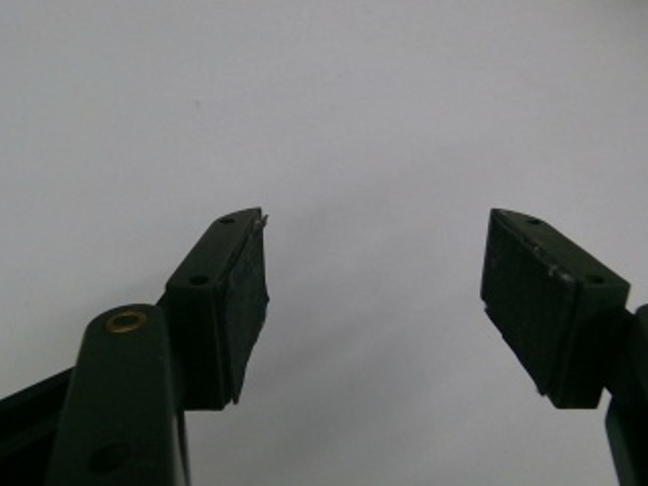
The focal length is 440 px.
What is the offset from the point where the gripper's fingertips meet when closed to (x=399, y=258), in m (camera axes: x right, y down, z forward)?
(0.016, -0.001, 0.066)

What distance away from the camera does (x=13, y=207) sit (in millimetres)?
170

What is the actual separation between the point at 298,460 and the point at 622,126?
0.752 ft

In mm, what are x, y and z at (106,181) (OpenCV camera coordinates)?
(-86, -25, 179)

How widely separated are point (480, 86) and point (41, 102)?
20.6 centimetres

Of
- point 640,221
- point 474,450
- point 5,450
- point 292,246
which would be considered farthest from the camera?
point 640,221

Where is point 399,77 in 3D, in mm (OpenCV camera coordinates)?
(39, -84, 221)

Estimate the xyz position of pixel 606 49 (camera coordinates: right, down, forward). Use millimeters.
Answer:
(167, -115, 250)

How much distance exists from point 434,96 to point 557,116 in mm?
67

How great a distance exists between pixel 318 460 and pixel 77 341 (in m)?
0.091

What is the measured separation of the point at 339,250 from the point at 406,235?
0.029 m

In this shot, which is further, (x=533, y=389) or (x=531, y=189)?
(x=531, y=189)

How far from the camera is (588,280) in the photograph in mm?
73

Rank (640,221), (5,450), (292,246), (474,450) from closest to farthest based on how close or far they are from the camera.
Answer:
(5,450) → (474,450) → (292,246) → (640,221)

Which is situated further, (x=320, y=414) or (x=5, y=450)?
(x=320, y=414)

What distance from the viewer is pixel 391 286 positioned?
0.173 meters

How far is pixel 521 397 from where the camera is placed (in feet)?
0.525

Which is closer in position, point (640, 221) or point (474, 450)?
point (474, 450)

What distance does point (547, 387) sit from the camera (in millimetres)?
81

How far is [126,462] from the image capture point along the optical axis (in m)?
0.049

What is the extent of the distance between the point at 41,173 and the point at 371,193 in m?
0.132

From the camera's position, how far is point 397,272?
0.578 feet

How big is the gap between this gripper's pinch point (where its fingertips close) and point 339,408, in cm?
6.4

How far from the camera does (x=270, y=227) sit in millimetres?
178

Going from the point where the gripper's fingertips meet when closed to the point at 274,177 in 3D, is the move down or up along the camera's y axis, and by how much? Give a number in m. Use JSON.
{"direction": "up", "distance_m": 0.035}

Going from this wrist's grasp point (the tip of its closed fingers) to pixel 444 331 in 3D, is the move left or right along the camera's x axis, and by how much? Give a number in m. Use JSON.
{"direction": "right", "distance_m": 0.031}

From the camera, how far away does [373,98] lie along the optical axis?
0.213m
